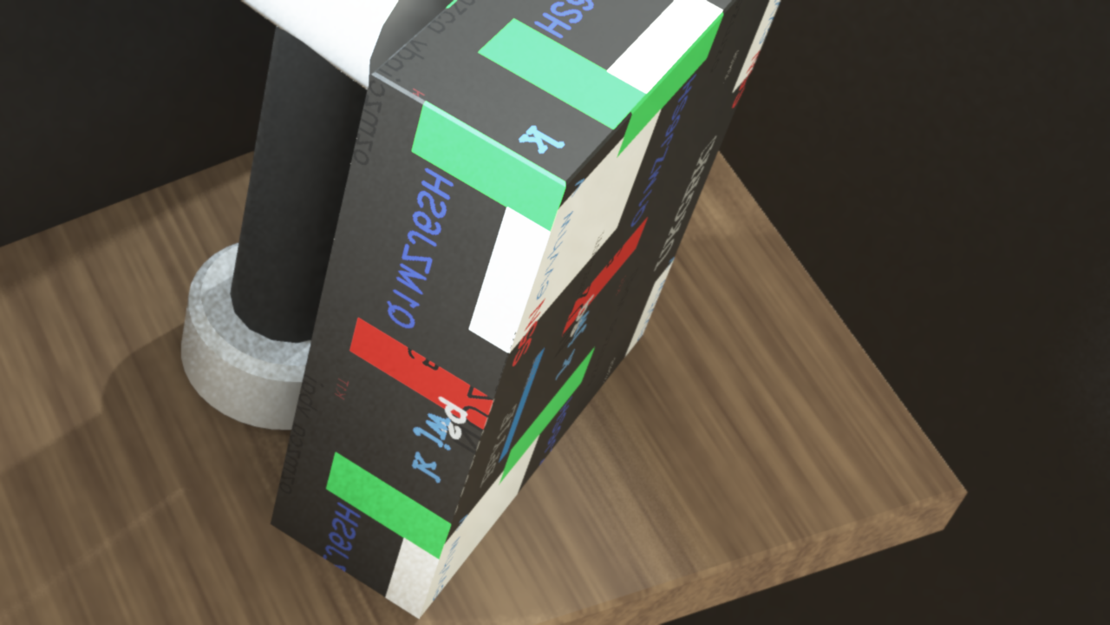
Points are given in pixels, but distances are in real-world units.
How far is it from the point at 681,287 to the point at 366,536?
207 millimetres

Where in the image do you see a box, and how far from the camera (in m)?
(497, 262), 0.538 m

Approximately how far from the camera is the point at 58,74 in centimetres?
67.8

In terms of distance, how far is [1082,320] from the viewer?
115.2cm

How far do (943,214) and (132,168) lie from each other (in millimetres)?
647

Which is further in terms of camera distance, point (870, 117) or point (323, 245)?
point (870, 117)

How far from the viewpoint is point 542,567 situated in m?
0.69

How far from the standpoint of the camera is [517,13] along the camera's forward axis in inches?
21.68

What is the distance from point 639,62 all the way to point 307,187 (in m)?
0.13

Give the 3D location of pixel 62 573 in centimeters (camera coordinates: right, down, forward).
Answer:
(-16.2, 8.6, 63.7)

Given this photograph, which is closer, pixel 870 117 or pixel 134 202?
pixel 134 202

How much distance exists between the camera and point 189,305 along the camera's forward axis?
0.69 m

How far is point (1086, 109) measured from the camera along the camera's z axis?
1115 millimetres

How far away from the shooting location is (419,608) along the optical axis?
2.145 ft

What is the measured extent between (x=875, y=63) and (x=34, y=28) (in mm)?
731

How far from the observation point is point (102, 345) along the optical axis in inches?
27.72

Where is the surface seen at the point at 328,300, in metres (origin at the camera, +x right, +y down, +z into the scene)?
(-0.068, -0.004, 0.583)

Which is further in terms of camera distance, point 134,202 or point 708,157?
point 134,202
